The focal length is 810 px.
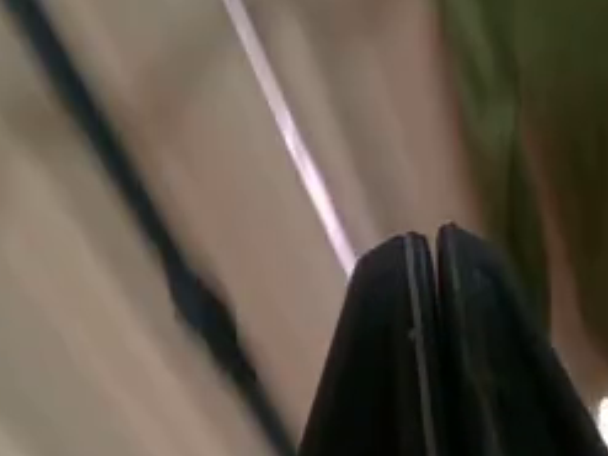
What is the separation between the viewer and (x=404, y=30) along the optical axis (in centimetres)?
80.4

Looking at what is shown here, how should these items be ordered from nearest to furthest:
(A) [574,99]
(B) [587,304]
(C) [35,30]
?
1. (C) [35,30]
2. (A) [574,99]
3. (B) [587,304]

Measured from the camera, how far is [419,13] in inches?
31.06

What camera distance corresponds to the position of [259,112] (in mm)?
776

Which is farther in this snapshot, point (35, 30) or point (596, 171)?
point (596, 171)

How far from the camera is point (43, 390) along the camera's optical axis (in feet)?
2.84

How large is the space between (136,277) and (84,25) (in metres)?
0.24

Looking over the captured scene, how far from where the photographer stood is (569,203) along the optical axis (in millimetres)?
742

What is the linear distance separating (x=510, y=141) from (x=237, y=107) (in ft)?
0.84

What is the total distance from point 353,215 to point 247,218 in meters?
0.11

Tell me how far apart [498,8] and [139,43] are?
0.32 metres

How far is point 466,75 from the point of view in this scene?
70.7 centimetres

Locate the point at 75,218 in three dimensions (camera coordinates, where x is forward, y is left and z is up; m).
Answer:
(0.755, 0.208, 0.007)

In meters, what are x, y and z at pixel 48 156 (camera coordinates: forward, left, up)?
(0.729, 0.223, 0.061)

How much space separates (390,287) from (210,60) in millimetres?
655

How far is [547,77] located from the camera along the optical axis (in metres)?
0.67

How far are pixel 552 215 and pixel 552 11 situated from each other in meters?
0.21

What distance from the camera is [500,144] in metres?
0.74

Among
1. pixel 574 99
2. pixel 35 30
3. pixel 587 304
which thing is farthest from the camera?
pixel 587 304

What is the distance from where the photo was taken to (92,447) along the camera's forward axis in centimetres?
92.6

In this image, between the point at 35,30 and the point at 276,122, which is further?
the point at 276,122

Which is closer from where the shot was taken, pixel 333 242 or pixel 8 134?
pixel 8 134

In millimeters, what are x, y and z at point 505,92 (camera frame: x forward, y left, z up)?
(711, -176, 118)
